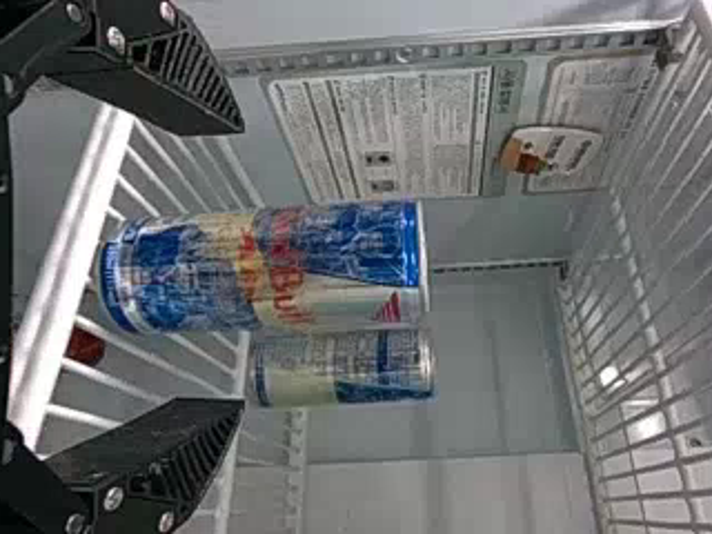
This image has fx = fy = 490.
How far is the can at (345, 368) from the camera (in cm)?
33.9
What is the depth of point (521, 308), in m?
0.534
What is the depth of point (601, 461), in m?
0.425
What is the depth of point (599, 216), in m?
0.404
